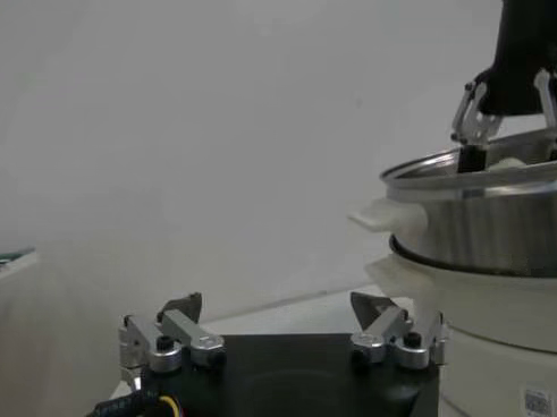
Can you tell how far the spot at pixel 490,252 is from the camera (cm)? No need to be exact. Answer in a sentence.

From the lens, the spot at pixel 490,252 is about 26 cm away.

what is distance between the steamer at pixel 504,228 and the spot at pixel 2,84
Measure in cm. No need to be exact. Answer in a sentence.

Going straight from the steamer at pixel 504,228 to the spot at pixel 2,84 covers 78 cm.

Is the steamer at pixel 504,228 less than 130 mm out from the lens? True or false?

False

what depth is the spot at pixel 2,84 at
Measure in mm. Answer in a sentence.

Seen from the camera, the spot at pixel 2,84 lies at a depth of 635 mm.

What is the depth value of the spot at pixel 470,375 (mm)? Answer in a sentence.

The spot at pixel 470,375 has a depth from the camera of 303 mm.

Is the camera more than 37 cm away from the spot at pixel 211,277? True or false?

True

